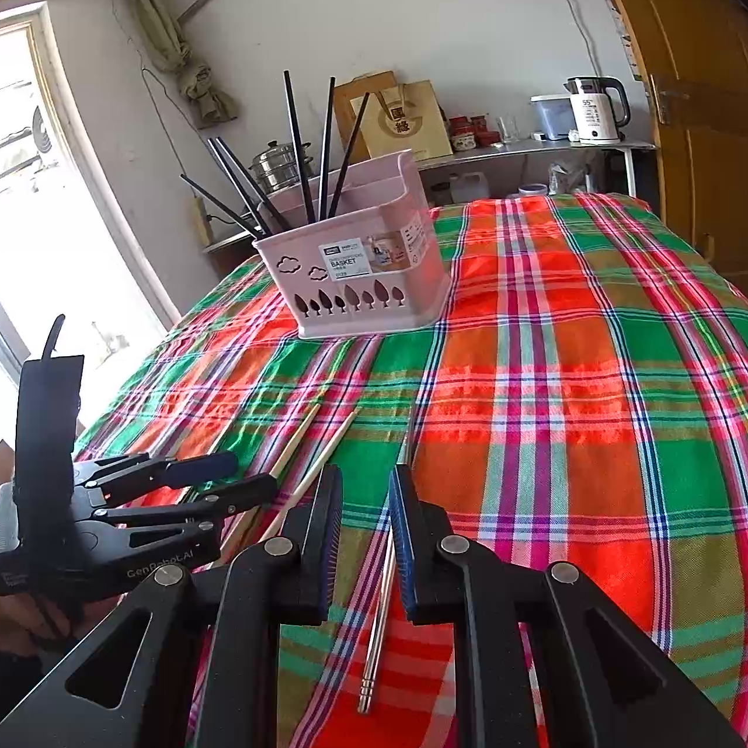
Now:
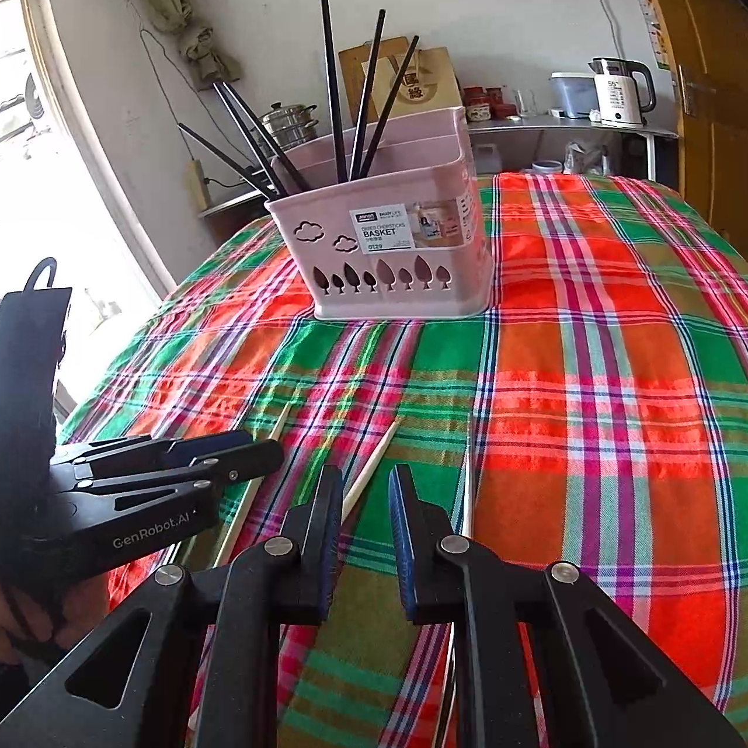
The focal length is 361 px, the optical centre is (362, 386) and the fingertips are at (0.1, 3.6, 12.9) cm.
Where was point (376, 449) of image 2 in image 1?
[337, 432]
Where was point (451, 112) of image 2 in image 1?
[398, 156]
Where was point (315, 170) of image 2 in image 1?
[294, 212]
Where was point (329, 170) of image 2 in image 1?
[303, 212]
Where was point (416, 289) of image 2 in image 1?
[377, 308]
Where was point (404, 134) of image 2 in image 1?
[366, 177]
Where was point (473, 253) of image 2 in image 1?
[425, 274]
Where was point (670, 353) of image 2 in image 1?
[598, 341]
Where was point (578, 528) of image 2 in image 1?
[498, 485]
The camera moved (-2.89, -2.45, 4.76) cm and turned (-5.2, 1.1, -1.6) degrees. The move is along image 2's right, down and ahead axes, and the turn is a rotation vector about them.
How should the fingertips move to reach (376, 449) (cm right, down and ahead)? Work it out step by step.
Match in image 1: (337, 432)
Lens distortion: small
Without the rotation = (337, 432) rotated by (5.2, -1.1, 1.6) degrees = (329, 398)
Shift in y = 398 - 449 = -51 px
Pixels from centre = 398 - 386 = 12 px
Depth = (focal length * move down - pixels from centre * move ahead) / shift = (361 * (-2.45) - 12 * 4.76) / (-51) = (-884.45 - 57.12) / (-51) = -941.57 / (-51) = 18.5 cm
Right of the camera = (x - centre x) * depth / focal length = (376 - 362) * 18.5 / 361 = 0.7 cm
Down from the camera = (y - centre y) * depth / focal length = (449 - 386) * 18.5 / 361 = 3.2 cm
From the fingertips = (right, down, depth) - fingertips = (0.7, 3.2, 18.5) - (0.1, 3.6, 12.9) = (0.6, -0.4, 5.6) cm
Between the fingers? no
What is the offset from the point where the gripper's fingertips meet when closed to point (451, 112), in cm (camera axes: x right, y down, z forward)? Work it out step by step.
Match in image 1: (398, 156)
Lens distortion: too large to triangulate
Depth by eye ≈ 20.9 cm
Right of the camera ≈ 6.8 cm
Down from the camera ≈ -20.8 cm
From the fingertips = (right, down, depth) - fingertips = (6.8, -20.8, 20.9) - (0.1, 3.6, 12.9) = (6.7, -24.4, 8.0) cm
Between the fingers? no
